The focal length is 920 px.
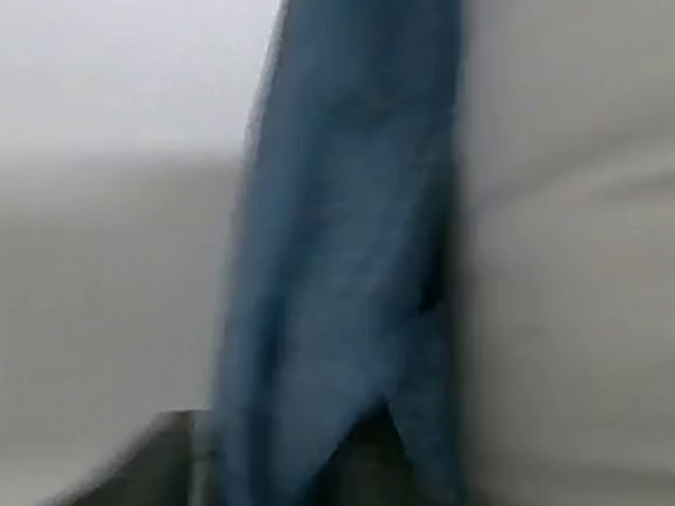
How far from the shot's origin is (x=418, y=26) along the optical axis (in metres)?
0.15

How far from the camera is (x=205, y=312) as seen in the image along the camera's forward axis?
0.46 meters

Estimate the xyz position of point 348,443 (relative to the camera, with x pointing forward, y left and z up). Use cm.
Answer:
(12.3, -0.1, -2.6)

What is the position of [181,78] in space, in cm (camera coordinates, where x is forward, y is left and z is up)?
(49.7, 8.4, 9.3)

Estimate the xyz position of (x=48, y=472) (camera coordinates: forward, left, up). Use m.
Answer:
(0.399, 0.130, -0.098)

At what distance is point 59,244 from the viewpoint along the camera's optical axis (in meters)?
0.43

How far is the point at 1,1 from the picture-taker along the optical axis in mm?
463

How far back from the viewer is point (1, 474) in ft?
1.28

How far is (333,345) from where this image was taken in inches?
5.02

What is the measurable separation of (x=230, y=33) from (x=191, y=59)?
31mm

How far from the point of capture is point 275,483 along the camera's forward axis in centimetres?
12.1

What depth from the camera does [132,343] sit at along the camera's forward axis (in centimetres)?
43.5

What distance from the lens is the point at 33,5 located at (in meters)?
0.47
